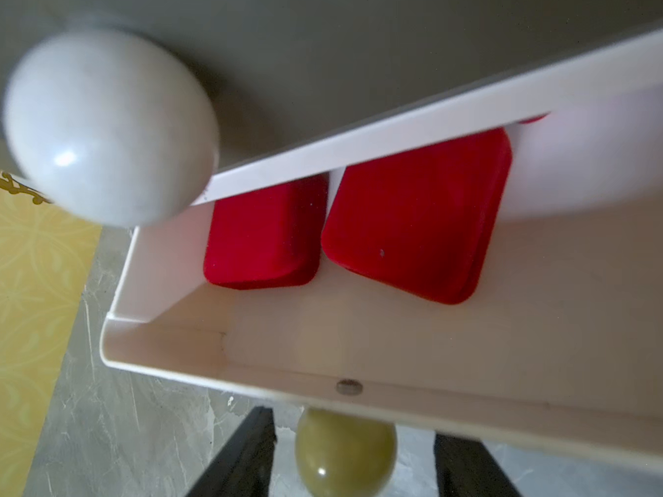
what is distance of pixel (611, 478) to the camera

The depth is 13.6 centimeters.

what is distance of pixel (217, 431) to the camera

The depth is 27.8 centimeters.

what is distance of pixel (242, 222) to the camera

The depth is 15.0 centimeters.

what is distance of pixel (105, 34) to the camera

The depth is 5.0 centimeters.

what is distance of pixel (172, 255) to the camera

The depth is 15.8 centimeters.

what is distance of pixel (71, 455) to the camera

The depth is 40.6 centimeters.

